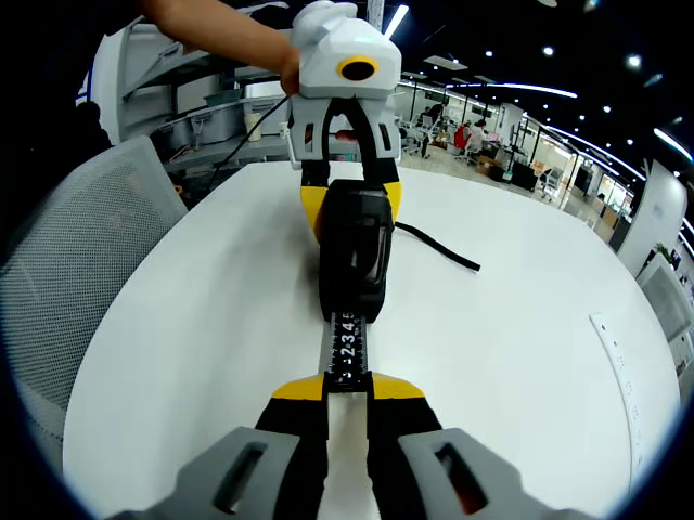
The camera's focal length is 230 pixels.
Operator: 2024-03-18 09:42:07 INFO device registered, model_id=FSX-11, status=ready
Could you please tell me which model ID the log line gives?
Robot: The model ID in the log line is FSX-11.
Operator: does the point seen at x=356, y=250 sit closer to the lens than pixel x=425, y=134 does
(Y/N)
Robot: Y
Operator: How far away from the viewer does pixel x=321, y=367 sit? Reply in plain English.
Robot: Estimated at 5.3 inches.
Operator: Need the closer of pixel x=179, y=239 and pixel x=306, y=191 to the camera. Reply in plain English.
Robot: Pixel x=306, y=191 is nearer.
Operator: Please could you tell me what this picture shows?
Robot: It shows a tape measure being pulled open between two grippers above a white table in an office.
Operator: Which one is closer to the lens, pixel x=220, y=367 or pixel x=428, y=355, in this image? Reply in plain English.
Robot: Should be pixel x=220, y=367.
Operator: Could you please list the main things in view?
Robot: Grippers, tape measure, white table, chairs, shelves, ruler-like strip
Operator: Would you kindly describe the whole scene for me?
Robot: Two grippers with black and yellow fingers are at a white table, one at the bottom edge of the view and the other held by a person's hand. Between them is a black tape measure with its marked blade pulled out. Behind the table are shelves and a large office with bright ceiling lights.
